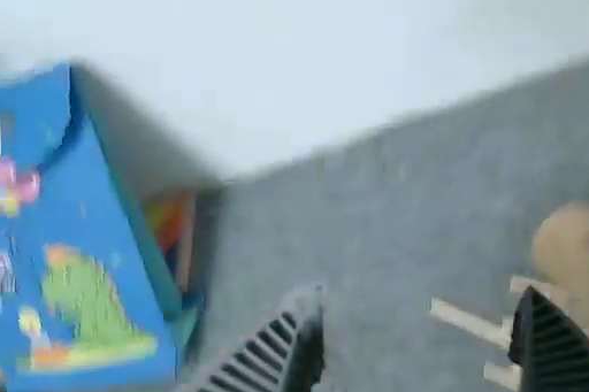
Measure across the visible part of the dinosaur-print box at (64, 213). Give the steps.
True size ~ 26.4 cm
Opposite edges: (44, 73), (90, 388)
Size in the image = sqrt((90 - 44)**2 + (388 - 73)**2) = 318 px
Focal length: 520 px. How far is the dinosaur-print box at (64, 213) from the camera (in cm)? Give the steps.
Distance = focal length * true size / size in the image = 520 * 26.4 / 318 = 43.2 cm
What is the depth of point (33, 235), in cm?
42.8
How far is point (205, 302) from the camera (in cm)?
48.1
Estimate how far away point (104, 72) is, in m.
0.416
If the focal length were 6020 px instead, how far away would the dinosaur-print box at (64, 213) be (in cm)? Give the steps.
Distance = focal length * true size / size in the image = 6020 * 26.4 / 318 = 499.8 cm
